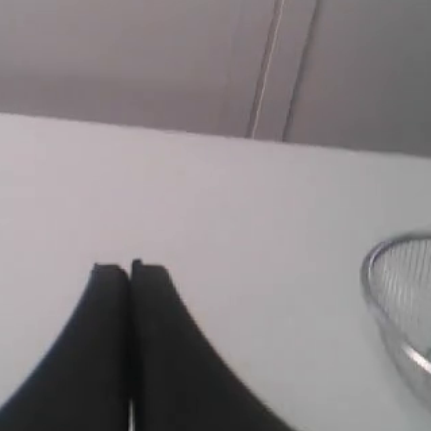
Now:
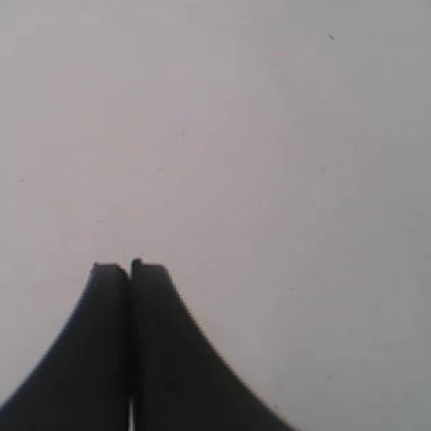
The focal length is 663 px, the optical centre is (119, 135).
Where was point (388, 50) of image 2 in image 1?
[313, 365]
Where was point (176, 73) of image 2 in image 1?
hidden
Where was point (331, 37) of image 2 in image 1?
[263, 340]
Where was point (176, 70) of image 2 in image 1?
hidden
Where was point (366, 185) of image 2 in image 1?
out of view
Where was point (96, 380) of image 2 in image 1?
on the gripper
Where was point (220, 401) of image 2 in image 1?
on the gripper
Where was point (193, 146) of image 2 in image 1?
out of view
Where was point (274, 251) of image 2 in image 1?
out of view
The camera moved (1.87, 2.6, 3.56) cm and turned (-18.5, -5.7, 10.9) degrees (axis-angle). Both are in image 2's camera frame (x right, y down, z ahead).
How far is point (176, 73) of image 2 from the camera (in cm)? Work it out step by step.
In image 1: hidden, so can't triangulate
Depth ≈ 37.8 cm
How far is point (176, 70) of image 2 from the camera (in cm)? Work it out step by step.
In image 1: hidden, so can't triangulate
Depth ≈ 38.0 cm
